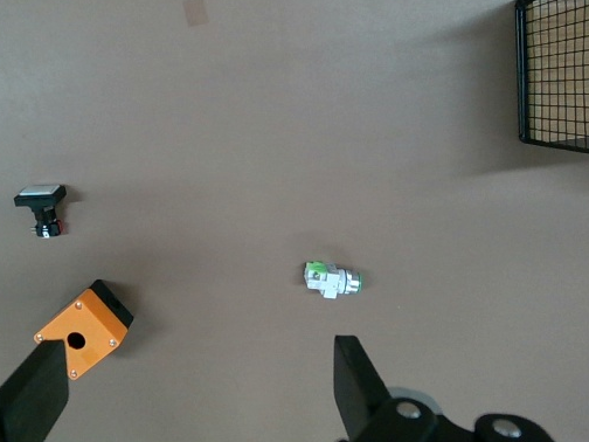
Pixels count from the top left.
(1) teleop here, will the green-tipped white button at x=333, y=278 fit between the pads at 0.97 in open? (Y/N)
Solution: N
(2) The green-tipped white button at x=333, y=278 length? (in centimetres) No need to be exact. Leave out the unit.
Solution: 7
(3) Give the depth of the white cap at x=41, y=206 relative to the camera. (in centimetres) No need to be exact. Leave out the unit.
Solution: 53
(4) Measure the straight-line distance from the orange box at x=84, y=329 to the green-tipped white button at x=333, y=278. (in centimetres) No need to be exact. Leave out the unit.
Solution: 29
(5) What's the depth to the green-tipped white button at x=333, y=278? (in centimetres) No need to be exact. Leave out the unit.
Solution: 52
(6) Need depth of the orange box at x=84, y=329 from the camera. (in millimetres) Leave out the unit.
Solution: 516
